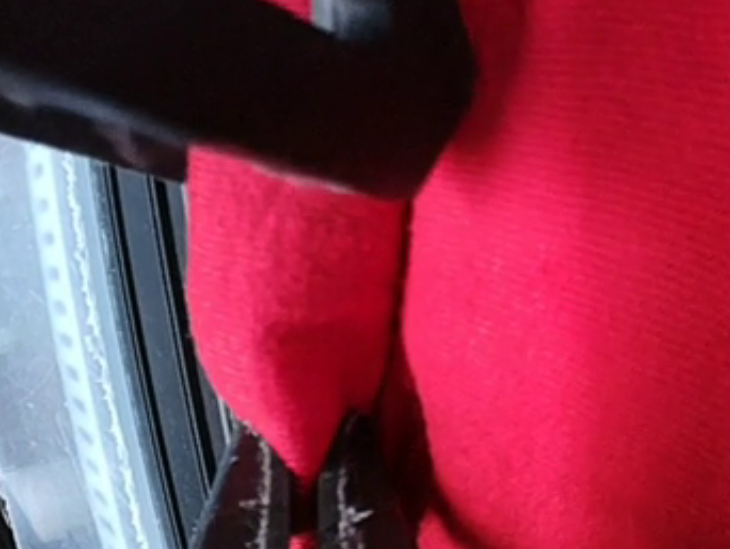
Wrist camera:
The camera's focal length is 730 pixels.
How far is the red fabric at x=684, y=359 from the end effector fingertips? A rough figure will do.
4 cm
